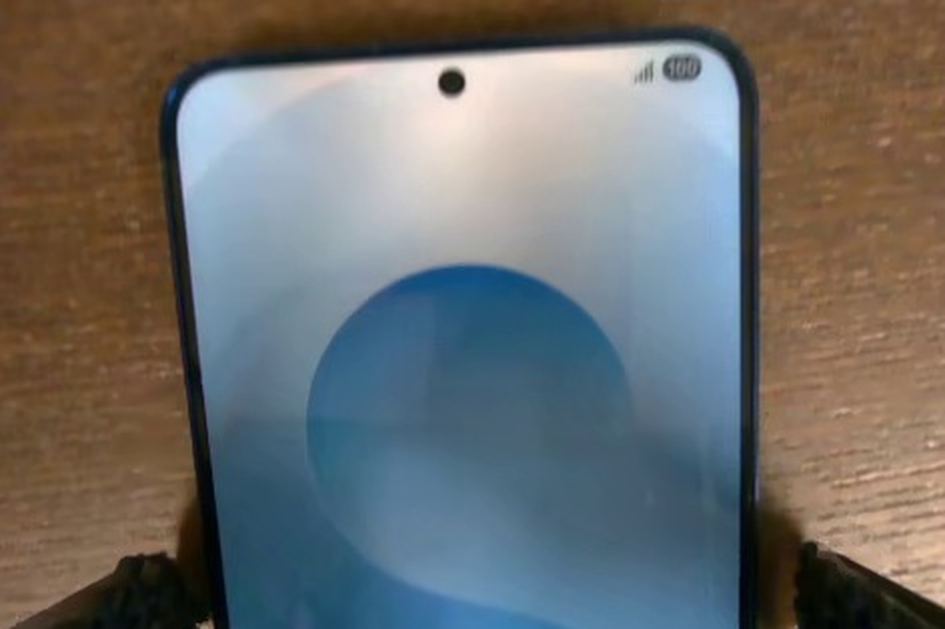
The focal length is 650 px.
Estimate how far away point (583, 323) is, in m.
0.084
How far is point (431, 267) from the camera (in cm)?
8.3
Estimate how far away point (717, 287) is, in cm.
8.5
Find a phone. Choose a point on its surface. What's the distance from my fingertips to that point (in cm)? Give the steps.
Where the fingertips would meet: at (491, 591), depth ≈ 9.5 cm
Phone: at (463, 211), depth ≈ 8.3 cm
Forward = object depth - fingertip depth = 8.3 - 9.5 = -1.2 cm
Right of the fingertips ≈ -0.3 cm
Down from the fingertips ≈ -5.3 cm
Distance = √(forward² + right² + down²) = √((-1.2)² + (-0.3)² + (-5.3)²) = 5.4 cm
